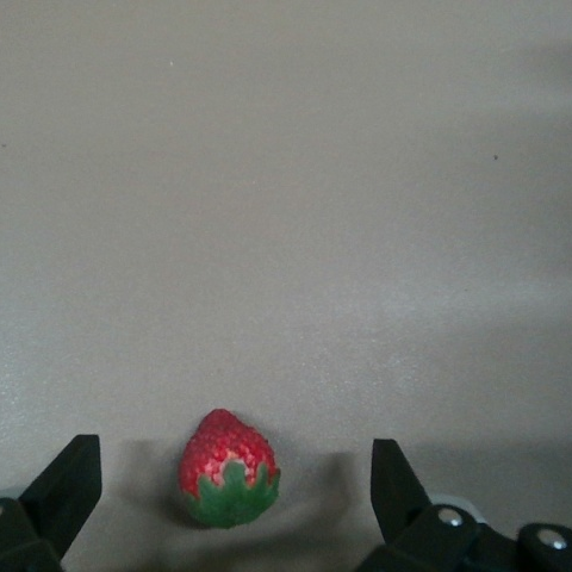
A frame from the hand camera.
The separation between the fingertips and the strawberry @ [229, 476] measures 30 mm.
